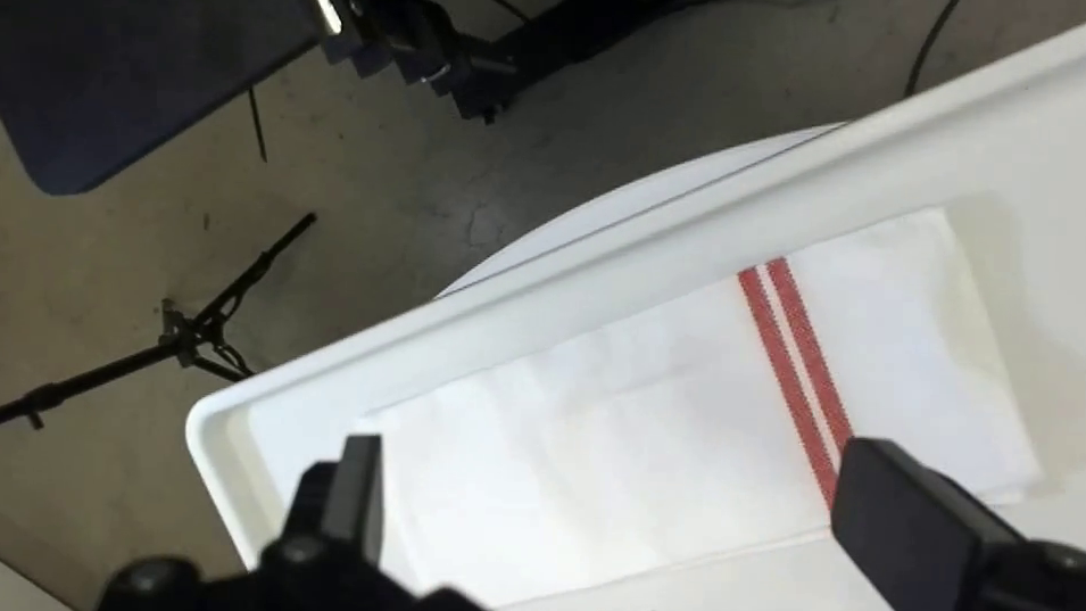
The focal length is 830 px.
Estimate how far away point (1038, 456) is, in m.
0.41
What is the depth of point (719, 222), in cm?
43.3
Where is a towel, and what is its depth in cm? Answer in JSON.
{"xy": [627, 455], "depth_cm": 48.3}
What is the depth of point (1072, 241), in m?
0.39
